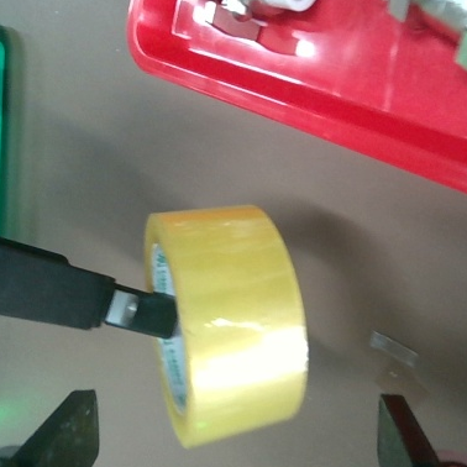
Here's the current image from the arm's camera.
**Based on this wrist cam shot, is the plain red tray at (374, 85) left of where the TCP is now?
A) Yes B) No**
B

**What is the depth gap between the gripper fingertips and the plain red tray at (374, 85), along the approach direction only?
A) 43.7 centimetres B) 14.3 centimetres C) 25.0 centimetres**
B

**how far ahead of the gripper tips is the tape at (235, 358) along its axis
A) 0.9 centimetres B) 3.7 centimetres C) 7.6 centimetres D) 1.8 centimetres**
B

